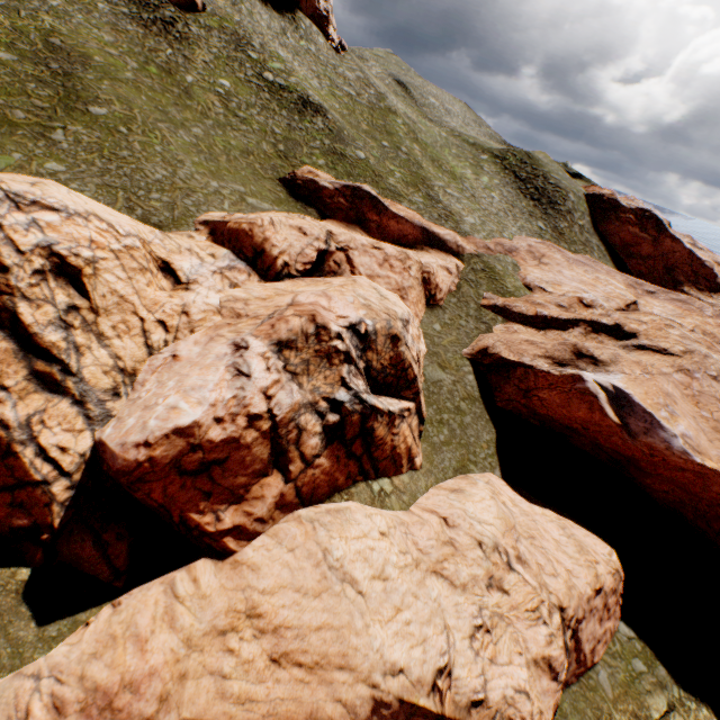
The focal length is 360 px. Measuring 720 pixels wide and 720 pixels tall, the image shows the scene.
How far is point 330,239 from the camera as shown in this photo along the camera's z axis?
83.9ft

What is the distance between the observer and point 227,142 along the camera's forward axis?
31047 mm

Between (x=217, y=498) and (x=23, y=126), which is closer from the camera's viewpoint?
(x=217, y=498)

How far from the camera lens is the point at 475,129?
7662 centimetres

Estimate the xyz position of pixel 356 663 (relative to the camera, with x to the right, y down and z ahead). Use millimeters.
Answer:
(-132, 10139, 12039)

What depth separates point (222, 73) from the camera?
117 feet

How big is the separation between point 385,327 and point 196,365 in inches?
351

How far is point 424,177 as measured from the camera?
139 feet

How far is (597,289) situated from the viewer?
125 ft

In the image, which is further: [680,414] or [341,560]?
[680,414]

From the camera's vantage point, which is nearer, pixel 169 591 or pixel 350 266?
pixel 169 591

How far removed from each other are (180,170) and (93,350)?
17679 millimetres

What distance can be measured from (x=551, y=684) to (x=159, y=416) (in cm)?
1742

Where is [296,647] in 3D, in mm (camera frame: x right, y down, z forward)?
(-2093, 9463, 11852)

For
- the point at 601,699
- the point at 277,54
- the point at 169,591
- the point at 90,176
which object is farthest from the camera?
the point at 277,54

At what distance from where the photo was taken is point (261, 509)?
13891 mm

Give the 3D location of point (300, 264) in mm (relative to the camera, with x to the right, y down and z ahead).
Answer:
(-3879, -6243, 23641)

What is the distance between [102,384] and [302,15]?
193 feet

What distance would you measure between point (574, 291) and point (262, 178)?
31.3 m

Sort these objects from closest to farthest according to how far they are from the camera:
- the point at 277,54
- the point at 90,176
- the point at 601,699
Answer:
the point at 601,699, the point at 90,176, the point at 277,54

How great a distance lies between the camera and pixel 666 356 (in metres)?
28.1

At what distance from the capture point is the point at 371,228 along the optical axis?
32.1 metres

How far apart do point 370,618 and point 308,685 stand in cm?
277
